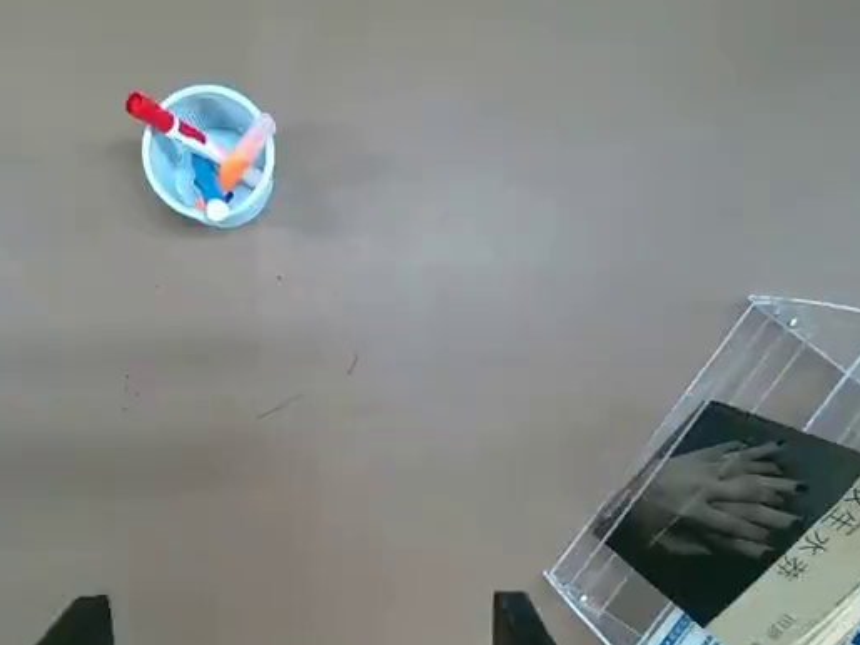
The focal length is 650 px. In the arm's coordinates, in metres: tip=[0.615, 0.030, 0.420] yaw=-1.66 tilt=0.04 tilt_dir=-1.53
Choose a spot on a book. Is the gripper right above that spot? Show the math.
Book: pixel (748, 522)
Going straight down, the gripper lands at: (319, 380)
Error right in the image ≈ 0.315 m
Error up in the image ≈ -0.093 m
Image right, in the arm's axes = (cos(yaw), sin(yaw)) = (cos(-1.66), sin(-1.66)) = (-0.089, -0.996)
Image up, in the arm's axes = (-sin(yaw), cos(yaw)) = (0.996, -0.089)
Move = error right × image right + error up × image up = 0.315 × (-0.089, -0.996) + (-0.093) × (0.996, -0.089) = (-0.121, -0.305) m
Goal = tip + move = (0.615, 0.030) + (-0.121, -0.305) = (0.494, -0.275) m
Length of the move = √((-0.121)² + (-0.305)²) = 0.328 m
Lined up (within 0.02 m)? 0.328 ≥ 0.02, so no
